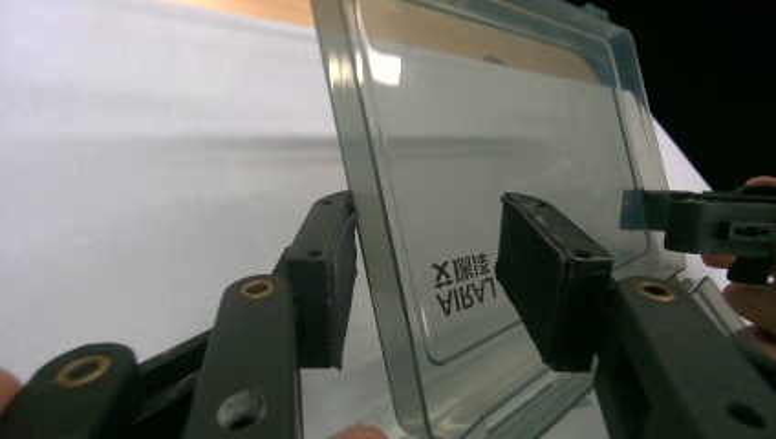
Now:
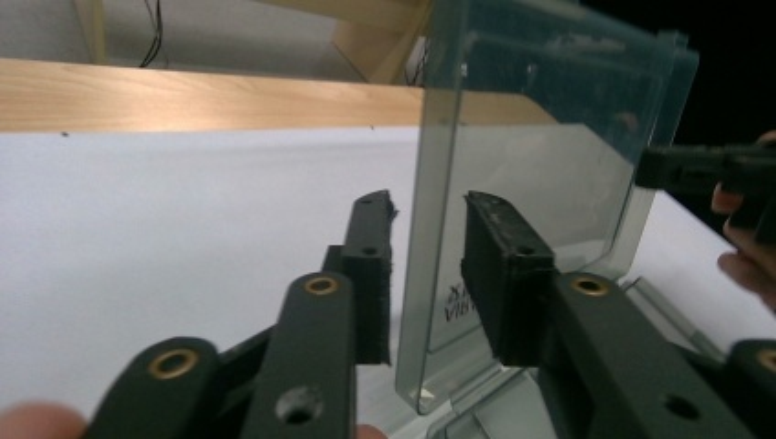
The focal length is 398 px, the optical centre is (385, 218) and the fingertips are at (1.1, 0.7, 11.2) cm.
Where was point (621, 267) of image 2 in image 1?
[674, 264]
